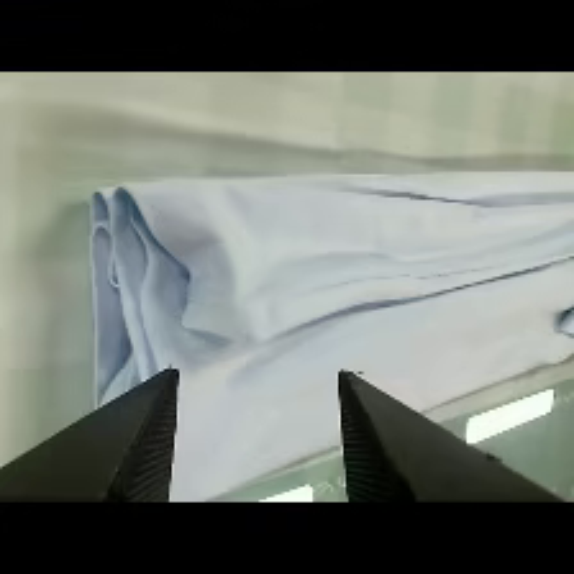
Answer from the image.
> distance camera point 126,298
Point 126,298 sits about 25.1 centimeters away.
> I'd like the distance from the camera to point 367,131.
Depth: 33.1 centimeters.
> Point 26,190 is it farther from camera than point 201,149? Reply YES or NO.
NO
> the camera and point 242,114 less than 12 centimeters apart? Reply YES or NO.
NO
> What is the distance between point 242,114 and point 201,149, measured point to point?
My estimate is 2.7 centimeters.
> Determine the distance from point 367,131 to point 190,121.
approx 11.4 centimeters
